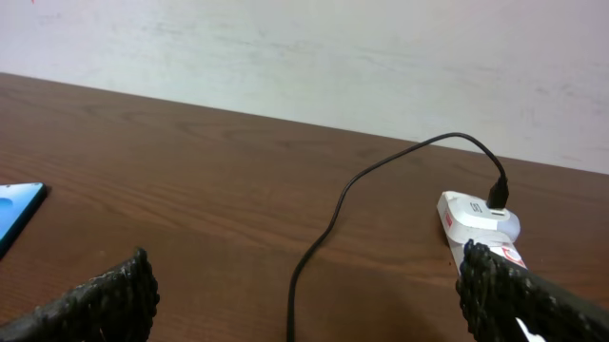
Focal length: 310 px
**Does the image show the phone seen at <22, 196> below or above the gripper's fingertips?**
Above

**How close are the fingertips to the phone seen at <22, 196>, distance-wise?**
Approx. 40.2 centimetres

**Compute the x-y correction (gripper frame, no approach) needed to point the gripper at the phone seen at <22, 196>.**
Left by 31.7 centimetres / down by 10.0 centimetres

